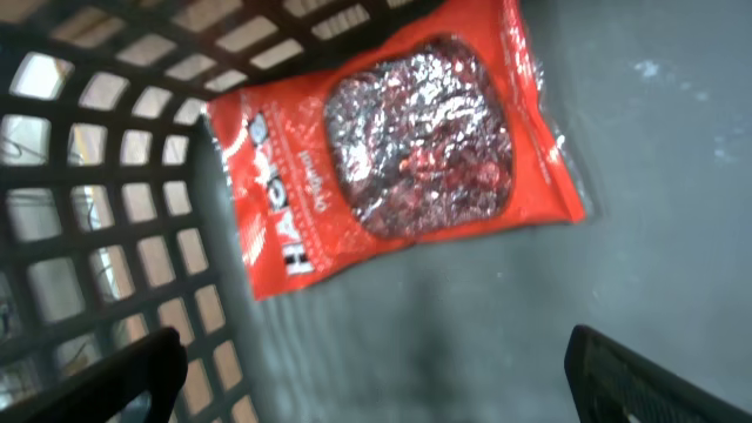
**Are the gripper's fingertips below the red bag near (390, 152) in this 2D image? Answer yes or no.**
yes

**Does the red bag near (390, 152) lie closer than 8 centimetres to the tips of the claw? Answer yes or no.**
no

